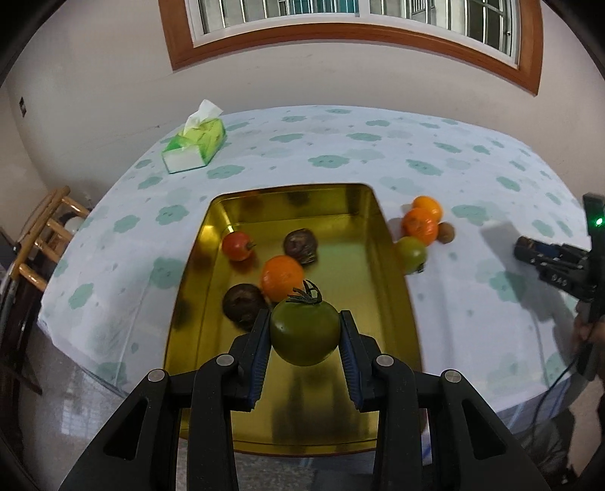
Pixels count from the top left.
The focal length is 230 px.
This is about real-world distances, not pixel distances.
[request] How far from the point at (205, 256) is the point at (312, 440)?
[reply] ~19.2 centimetres
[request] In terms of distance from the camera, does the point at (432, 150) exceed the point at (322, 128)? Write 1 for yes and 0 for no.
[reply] 0
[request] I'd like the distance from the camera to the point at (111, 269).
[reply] ~25.2 centimetres
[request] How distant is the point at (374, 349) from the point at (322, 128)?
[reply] ~47.7 centimetres
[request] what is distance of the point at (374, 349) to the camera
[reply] ~8.5 centimetres
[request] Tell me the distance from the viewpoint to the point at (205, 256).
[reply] ~21.6 centimetres
